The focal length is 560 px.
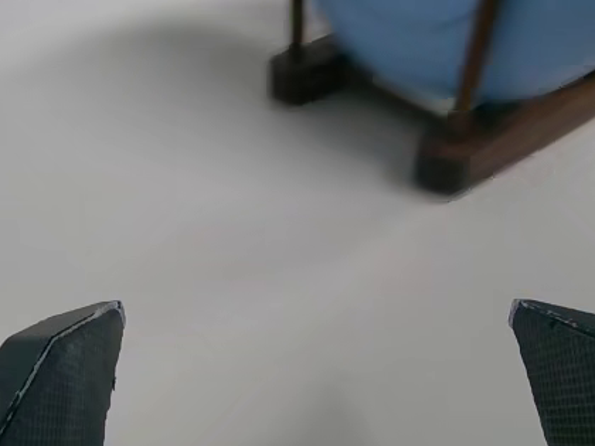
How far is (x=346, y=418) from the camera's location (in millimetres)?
143

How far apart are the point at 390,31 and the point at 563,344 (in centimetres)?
17.5

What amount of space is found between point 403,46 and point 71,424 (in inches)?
7.88

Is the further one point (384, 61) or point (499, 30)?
point (384, 61)

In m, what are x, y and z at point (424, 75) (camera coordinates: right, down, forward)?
(0.051, -0.059, 0.233)

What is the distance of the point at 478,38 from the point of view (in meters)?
0.200

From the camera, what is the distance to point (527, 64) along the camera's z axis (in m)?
0.206

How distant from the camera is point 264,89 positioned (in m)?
0.295

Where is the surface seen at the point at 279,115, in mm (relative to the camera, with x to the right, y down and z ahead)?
(-9, -52, 276)

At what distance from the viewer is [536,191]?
23.5 centimetres

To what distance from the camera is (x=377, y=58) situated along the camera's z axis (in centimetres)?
24.6

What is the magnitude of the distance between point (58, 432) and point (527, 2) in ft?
0.615

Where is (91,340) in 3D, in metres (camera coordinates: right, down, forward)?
(-0.032, 0.018, 0.083)

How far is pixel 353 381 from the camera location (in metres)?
0.153

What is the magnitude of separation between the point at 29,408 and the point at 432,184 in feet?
0.626

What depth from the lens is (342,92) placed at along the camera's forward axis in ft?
0.963

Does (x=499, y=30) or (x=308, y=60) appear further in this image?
(x=308, y=60)

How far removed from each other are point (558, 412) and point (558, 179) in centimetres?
17.6

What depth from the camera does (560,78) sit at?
214mm
